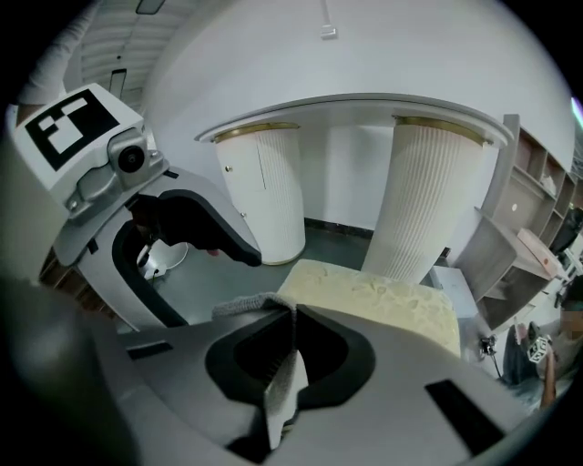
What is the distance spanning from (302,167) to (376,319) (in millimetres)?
928

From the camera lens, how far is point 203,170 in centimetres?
136.4

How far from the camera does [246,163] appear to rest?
495 mm

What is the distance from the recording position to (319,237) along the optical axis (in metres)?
1.05

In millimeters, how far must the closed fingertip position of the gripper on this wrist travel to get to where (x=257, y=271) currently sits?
792

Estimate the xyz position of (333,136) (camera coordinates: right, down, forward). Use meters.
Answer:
(0.240, -0.576, 0.683)

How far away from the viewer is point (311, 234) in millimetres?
1085

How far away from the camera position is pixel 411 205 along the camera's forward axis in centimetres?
32.5

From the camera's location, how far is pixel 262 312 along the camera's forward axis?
90 millimetres

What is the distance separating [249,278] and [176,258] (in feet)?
2.59

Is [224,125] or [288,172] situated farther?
[288,172]

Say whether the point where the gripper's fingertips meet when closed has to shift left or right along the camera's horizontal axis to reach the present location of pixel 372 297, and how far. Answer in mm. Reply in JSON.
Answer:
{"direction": "right", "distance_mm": 142}

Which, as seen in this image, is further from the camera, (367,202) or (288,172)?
(367,202)

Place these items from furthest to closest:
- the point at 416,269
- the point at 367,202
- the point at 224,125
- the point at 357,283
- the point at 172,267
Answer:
the point at 172,267 → the point at 367,202 → the point at 416,269 → the point at 224,125 → the point at 357,283

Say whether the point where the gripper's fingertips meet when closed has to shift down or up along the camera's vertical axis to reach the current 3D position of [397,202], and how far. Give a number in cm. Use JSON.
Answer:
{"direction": "up", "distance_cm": 15.7}

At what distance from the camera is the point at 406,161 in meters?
0.29

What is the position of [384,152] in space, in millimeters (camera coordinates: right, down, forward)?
(510, -461, 608)

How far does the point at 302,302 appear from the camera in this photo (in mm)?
212

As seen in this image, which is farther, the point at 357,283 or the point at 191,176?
the point at 357,283

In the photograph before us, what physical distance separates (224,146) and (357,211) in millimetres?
860

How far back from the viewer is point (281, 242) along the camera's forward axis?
2.534ft

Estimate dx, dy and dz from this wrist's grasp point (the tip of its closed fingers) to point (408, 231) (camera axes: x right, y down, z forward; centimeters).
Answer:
(37.8, -6.6, 25.8)

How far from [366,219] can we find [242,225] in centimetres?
96.5

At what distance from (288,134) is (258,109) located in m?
0.23

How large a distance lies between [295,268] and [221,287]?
710 millimetres

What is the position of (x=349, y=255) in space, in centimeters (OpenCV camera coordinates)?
(38.0, 13.3, 87.7)

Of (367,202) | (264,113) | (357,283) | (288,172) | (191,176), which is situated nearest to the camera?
(191,176)
